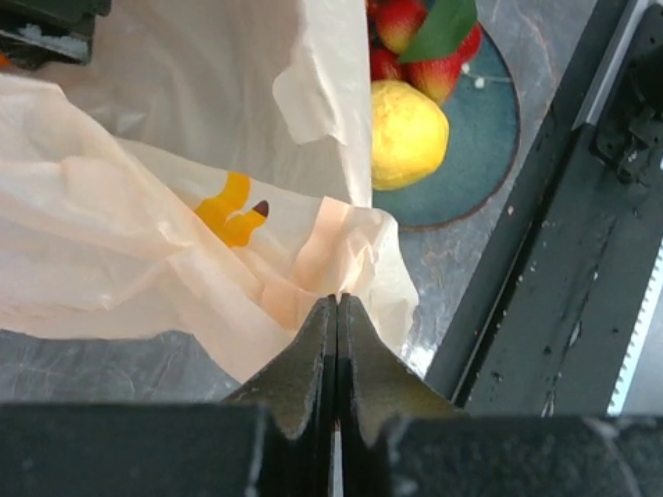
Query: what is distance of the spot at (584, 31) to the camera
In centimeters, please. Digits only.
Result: 51.7
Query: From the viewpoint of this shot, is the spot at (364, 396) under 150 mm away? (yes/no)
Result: Yes
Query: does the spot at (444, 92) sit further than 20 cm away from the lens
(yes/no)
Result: Yes
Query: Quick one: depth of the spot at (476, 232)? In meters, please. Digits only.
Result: 0.430
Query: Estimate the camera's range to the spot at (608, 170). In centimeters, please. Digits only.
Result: 48.0
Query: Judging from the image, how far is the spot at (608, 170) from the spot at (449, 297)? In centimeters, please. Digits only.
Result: 20.3
